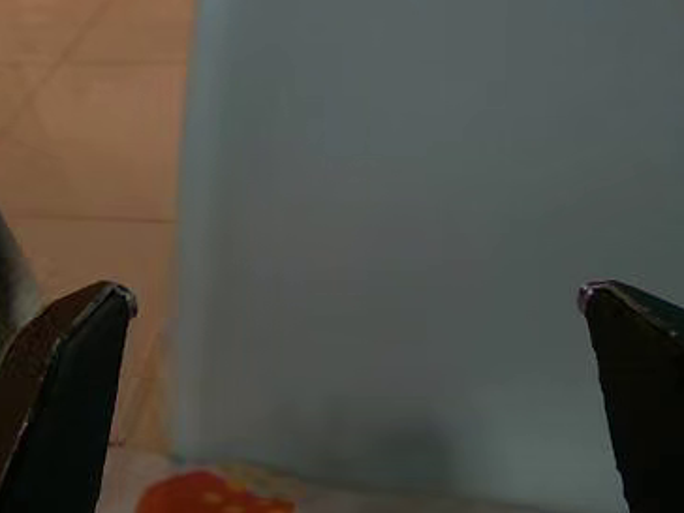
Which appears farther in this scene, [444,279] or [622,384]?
[444,279]

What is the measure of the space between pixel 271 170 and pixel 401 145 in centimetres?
6.0

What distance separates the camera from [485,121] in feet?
1.149

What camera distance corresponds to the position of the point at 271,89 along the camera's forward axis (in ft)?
1.071

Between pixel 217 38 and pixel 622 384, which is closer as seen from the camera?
pixel 622 384

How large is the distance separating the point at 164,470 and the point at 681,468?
0.309 metres

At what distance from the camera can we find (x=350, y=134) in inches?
13.55

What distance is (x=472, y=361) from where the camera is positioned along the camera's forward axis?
15.59 inches

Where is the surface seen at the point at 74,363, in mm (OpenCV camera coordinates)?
(-30, 12, 85)

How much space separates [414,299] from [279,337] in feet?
0.225

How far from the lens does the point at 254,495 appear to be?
1.162 ft

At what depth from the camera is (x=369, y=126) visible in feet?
1.130

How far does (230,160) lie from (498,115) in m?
0.123

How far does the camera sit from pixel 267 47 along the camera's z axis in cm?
31.9

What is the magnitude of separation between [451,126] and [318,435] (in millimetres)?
168

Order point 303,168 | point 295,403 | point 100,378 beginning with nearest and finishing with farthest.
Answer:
point 100,378 < point 303,168 < point 295,403

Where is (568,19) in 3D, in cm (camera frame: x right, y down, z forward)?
(9.8, -10.3, 33.6)

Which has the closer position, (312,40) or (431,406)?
(312,40)

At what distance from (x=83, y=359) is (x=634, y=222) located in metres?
0.333

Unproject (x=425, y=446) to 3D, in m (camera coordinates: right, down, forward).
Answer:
(0.043, 0.098, 0.406)

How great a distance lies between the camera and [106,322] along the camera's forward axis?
97 millimetres

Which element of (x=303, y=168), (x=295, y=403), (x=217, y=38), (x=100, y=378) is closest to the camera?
(x=100, y=378)

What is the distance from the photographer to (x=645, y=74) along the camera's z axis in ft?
1.136
